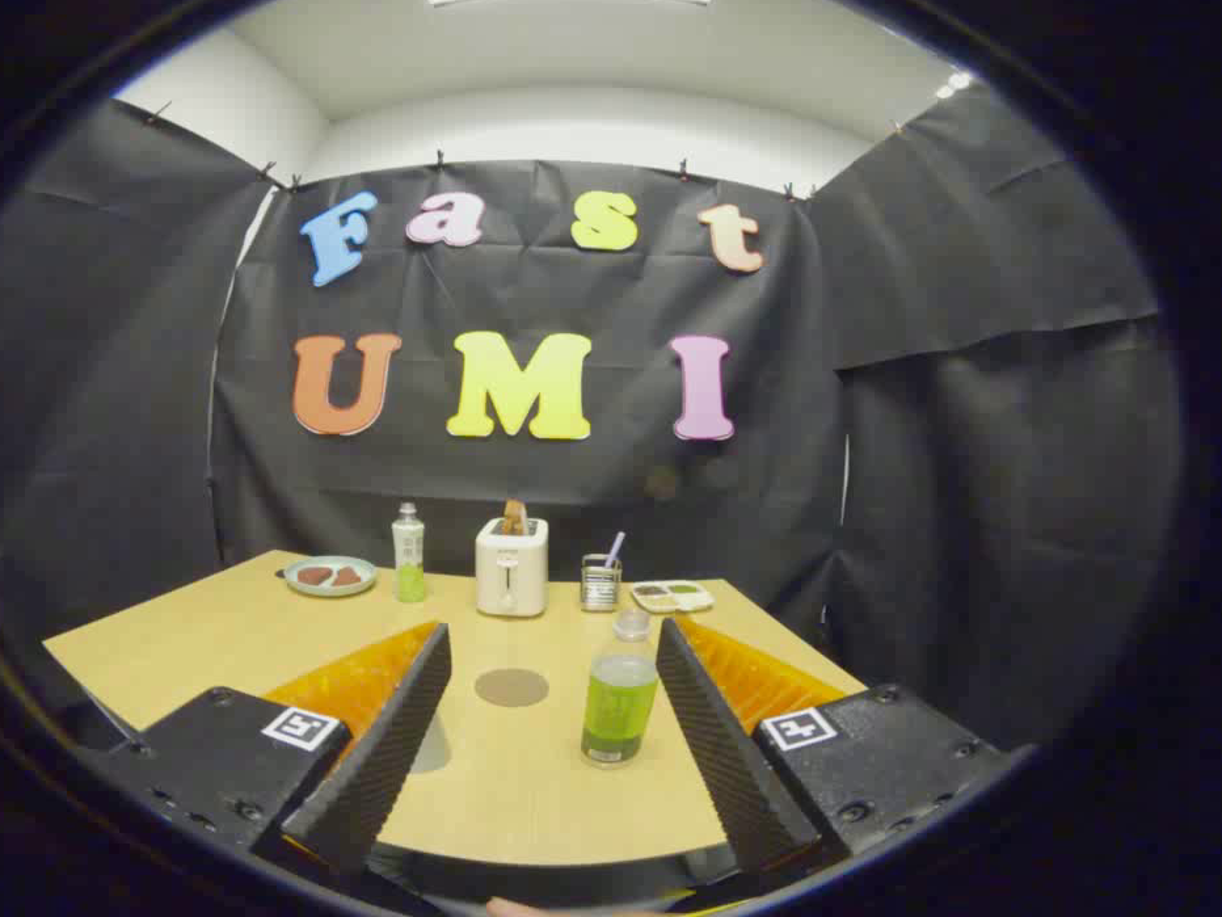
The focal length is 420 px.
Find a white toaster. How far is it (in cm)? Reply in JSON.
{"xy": [512, 567], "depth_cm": 66.7}
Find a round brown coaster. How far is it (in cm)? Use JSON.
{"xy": [512, 688], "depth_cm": 43.5}
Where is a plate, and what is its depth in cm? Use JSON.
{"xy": [331, 576], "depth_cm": 72.4}
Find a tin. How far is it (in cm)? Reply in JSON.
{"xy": [601, 583], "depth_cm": 72.2}
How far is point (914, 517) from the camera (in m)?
0.73
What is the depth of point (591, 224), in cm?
103.8
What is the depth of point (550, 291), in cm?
102.7
